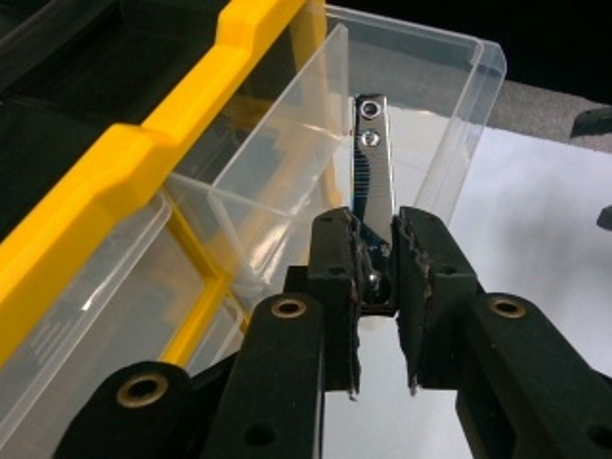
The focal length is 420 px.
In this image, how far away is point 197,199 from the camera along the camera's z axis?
0.504ft

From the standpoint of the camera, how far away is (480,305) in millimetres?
70

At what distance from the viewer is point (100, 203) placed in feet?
0.416

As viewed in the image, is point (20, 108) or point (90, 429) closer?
point (90, 429)

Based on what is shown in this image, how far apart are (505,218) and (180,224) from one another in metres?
0.397

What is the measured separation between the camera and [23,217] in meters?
0.121

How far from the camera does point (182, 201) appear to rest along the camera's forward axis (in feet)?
0.523

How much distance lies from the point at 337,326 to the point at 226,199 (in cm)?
8.0

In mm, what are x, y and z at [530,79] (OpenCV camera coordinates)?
(731, -489, 1296)

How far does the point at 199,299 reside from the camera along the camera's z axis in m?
0.210

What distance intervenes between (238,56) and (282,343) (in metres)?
0.134

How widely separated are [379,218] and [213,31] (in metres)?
0.119

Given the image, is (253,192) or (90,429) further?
(253,192)

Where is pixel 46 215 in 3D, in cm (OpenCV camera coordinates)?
(-7.2, -0.4, 12.0)

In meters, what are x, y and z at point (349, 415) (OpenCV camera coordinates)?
(0.039, 0.167, 0.369)

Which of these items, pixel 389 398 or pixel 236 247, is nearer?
pixel 236 247

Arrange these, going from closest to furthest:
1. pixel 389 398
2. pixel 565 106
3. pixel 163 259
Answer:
pixel 163 259, pixel 389 398, pixel 565 106

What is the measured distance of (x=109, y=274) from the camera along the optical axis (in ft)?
0.445

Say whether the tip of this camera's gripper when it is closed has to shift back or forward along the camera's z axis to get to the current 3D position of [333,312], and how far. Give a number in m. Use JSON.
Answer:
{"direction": "back", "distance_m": 0.034}

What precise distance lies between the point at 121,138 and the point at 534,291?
1.350 feet

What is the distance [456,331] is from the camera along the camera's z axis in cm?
7.7

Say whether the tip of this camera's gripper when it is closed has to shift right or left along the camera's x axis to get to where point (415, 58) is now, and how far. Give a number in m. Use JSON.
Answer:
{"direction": "right", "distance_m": 0.036}

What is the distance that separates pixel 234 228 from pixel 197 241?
32mm

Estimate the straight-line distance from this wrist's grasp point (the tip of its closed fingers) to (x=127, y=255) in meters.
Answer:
0.080

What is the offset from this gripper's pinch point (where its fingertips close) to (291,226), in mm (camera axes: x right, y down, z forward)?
(-22, -9, 30)

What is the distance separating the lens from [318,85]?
0.200m

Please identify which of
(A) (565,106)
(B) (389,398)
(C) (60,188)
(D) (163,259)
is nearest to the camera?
(C) (60,188)
